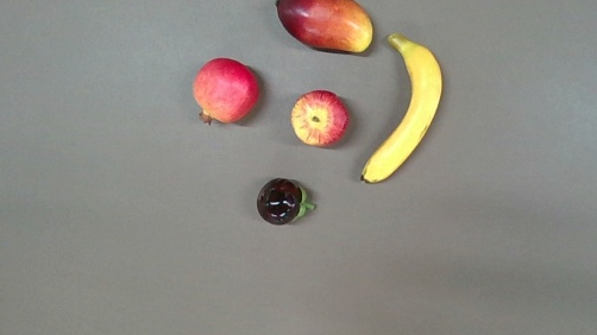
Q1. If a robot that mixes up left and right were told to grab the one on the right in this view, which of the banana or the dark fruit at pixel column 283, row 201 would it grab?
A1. the dark fruit

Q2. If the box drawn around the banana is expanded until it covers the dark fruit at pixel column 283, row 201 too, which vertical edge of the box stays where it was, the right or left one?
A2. right

